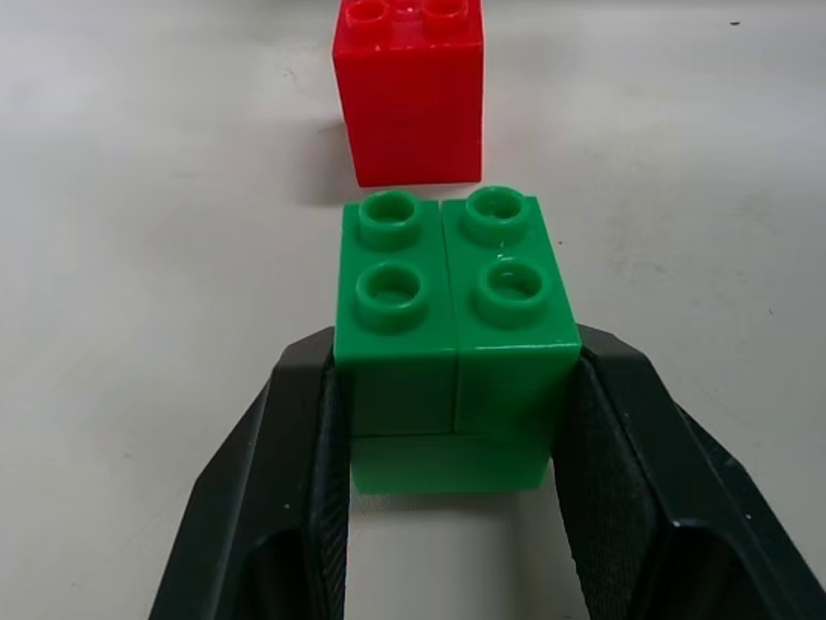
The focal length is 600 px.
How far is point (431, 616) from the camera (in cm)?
8.2
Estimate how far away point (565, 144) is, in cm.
14.2
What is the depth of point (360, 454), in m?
0.091
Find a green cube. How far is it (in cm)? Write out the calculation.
Position in the image: (446, 329)
Edges: (334, 346), (578, 335)
Apparent size = √((578 − 334)² + (346 − 335)²) = 244 px
Actual size ≈ 3.1 cm
Distance from the camera = focal length × actual size / apparent size = 600 × 3.1 / 244 = 7.6 cm
